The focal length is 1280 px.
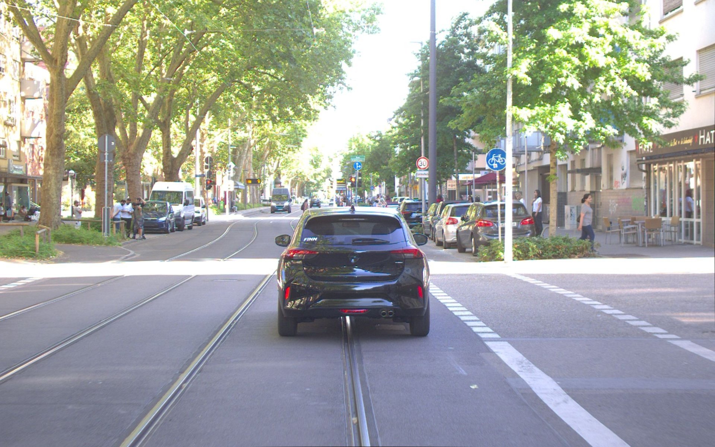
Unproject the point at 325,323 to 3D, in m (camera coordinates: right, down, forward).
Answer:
(-0.32, 1.14, 13.92)

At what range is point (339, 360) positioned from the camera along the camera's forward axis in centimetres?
1219

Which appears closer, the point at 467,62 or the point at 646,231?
the point at 646,231

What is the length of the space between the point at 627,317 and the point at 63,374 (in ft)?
26.6

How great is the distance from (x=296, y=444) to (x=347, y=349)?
17.2ft

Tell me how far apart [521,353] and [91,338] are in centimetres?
481

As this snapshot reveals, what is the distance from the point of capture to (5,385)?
10634 millimetres

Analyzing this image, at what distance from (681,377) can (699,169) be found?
94.4 feet

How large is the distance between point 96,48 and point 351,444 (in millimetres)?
51600

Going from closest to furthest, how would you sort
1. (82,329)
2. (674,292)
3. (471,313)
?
(82,329)
(471,313)
(674,292)

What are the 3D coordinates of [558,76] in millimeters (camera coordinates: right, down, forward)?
(5056, -3513, 31804)

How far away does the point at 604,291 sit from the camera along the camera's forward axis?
2089 centimetres

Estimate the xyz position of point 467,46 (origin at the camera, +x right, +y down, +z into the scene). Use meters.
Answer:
(4.92, -7.54, 56.02)

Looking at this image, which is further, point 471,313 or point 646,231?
point 646,231

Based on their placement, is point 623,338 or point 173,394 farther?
point 623,338

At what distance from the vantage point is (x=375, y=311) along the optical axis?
13231 millimetres

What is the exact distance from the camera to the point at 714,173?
36783 mm

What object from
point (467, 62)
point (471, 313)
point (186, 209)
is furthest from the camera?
point (186, 209)

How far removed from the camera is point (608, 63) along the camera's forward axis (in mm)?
30955

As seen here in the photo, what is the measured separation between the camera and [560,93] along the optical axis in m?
33.0

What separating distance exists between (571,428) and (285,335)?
5.98 meters

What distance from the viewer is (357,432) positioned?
8.47 metres

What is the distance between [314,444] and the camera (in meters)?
8.00
